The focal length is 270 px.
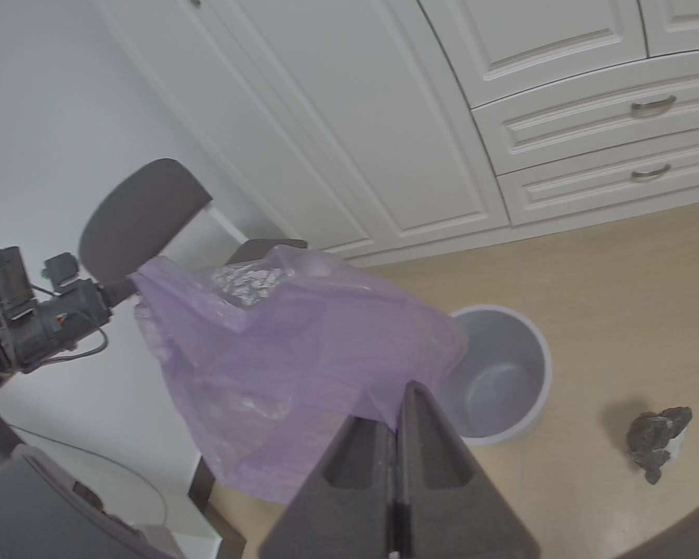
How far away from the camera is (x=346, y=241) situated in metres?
0.991

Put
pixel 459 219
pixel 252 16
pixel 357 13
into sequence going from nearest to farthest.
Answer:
pixel 357 13, pixel 252 16, pixel 459 219

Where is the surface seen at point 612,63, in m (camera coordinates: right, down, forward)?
(0.482, -0.395, 0.255)

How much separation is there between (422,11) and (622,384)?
0.831m

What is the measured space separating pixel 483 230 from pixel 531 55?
19.67 inches

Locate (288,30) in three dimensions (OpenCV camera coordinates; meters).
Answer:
(-0.153, -0.524, 0.436)

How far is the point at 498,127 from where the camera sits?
466 mm

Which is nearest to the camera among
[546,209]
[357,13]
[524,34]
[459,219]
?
[524,34]

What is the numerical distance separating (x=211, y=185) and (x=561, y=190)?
1.225 meters

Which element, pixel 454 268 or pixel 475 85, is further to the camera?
pixel 454 268

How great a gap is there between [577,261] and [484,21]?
2.029 ft

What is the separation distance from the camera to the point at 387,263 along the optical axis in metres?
1.035

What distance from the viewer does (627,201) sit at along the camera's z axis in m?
0.460

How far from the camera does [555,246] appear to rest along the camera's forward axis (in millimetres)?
628

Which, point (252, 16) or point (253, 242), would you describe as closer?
point (252, 16)

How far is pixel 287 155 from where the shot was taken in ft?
2.416

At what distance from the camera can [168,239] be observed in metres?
0.675

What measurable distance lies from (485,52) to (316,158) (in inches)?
19.76

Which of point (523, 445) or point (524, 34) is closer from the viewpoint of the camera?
point (524, 34)

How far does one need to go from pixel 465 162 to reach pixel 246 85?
0.597 metres

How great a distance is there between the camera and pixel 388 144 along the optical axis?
0.605m

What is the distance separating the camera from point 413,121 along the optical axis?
0.535 m

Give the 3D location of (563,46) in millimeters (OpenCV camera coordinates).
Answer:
(379, -420, 283)
